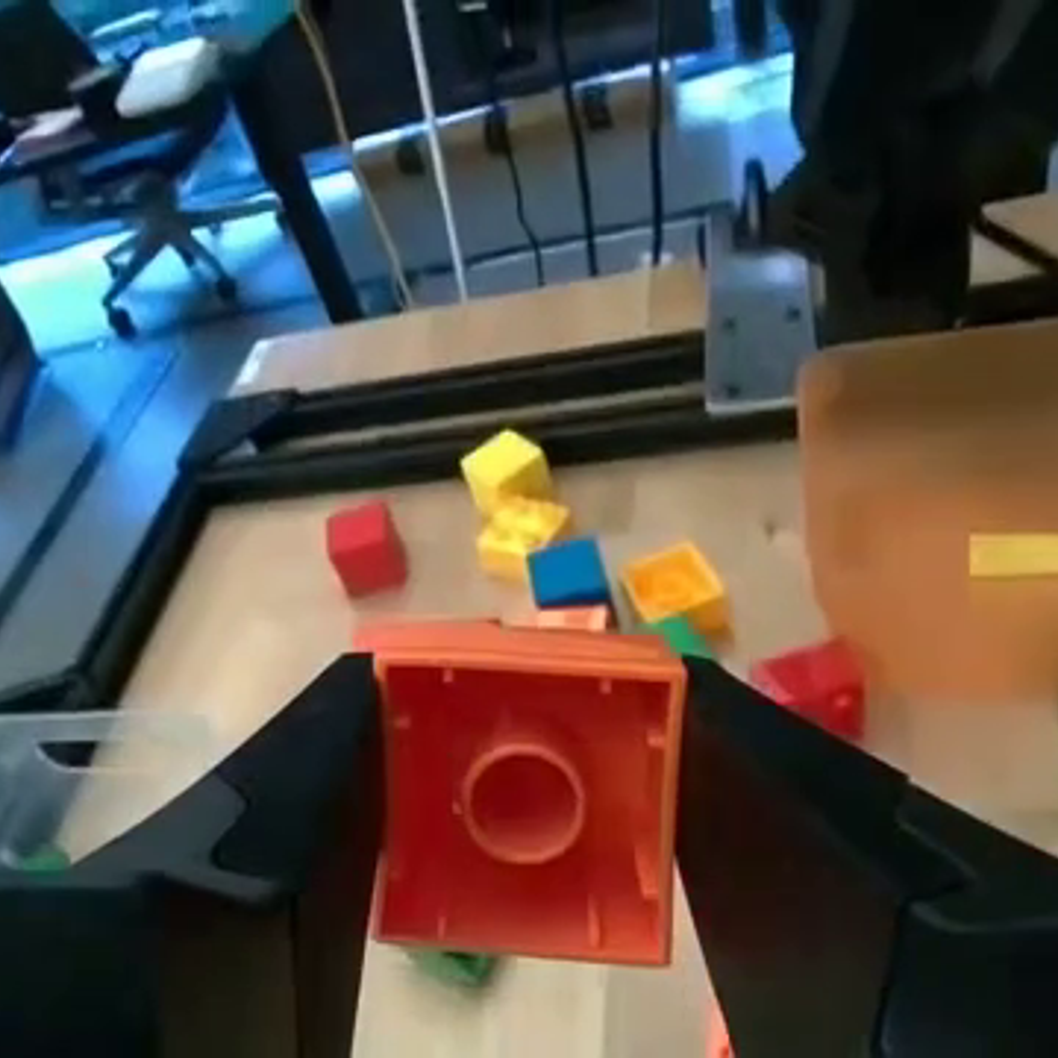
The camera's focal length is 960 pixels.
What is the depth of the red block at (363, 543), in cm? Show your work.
Physical span ≈ 3.9 cm
Endpoints: (352, 510), (378, 588)
Span in pixels = √((378 − 352)² + (588 − 510)²) = 82 px
Depth = focal length × physical span / span in pixels = 960 × 3.9 / 82 = 45.7 cm
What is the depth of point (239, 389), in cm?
63.8
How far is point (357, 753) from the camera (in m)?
0.082
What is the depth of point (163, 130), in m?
1.668
